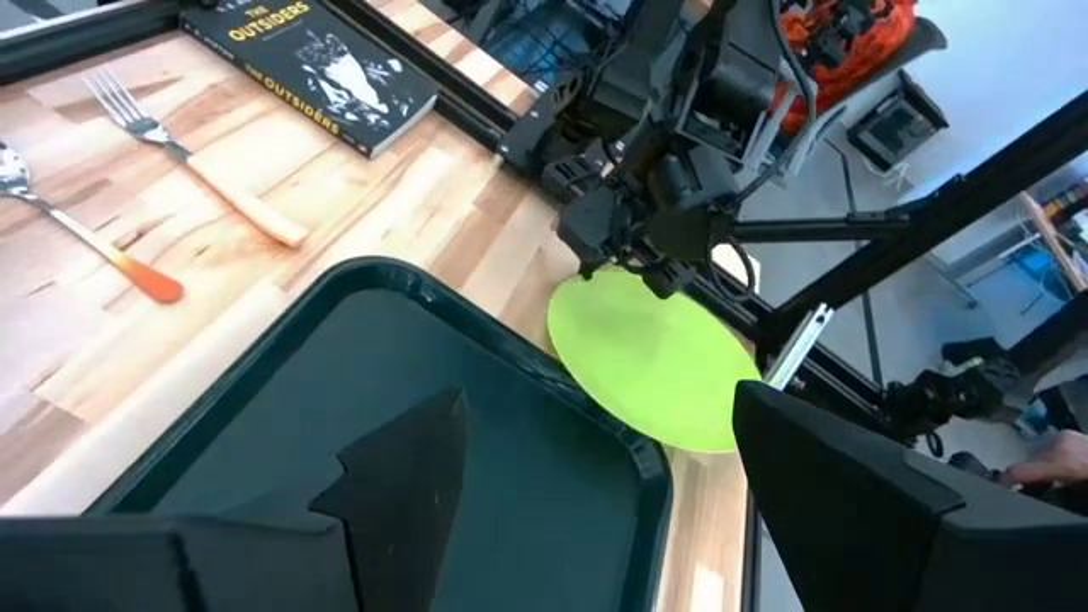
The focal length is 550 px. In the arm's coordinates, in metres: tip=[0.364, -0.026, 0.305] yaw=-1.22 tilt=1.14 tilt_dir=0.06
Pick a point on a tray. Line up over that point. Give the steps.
Tray: at (561, 524)
Where the gripper would land: below the picture
Gap right in the picture ≈ 0.182 m
Gap up in the picture ≈ 0.099 m
Picture right, in the arm's axes = (cos(yaw), sin(yaw)) = (cos(-1.22), sin(-1.22)) = (0.344, -0.939)
Picture up, in the arm's axes = (-sin(yaw), cos(yaw)) = (0.939, 0.344)
Move = gap right · picture right + gap up · picture up = 0.182 · (0.344, -0.939) + 0.099 · (0.939, 0.344) = (0.156, -0.137) m
Target = tip + move = (0.364, -0.026) + (0.156, -0.137) = (0.520, -0.163) m
Length of the move = √(0.156² + (-0.137)²) = 0.208 m
Lined up before moving (within 0.02 m)? 0.208 ≥ 0.02, so no
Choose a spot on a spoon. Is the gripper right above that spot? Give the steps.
Spoon: at (164, 289)
Where the gripper would land: below the picture
Gap right in the picture ≈ -0.141 m
Gap up in the picture ≈ 0.202 m
Picture right, in the arm's axes = (cos(yaw), sin(yaw)) = (cos(-1.22), sin(-1.22)) = (0.344, -0.939)
Picture up, in the arm's axes = (-sin(yaw), cos(yaw)) = (0.939, 0.344)
Move = gap right · picture right + gap up · picture up = -0.141 · (0.344, -0.939) + 0.202 · (0.939, 0.344) = (0.141, 0.202) m
Target = tip + move = (0.364, -0.026) + (0.141, 0.202) = (0.505, 0.176) m
Length of the move = √(0.141² + 0.202²) = 0.246 m
Lined up (within 0.02 m)? 0.246 ≥ 0.02, so no
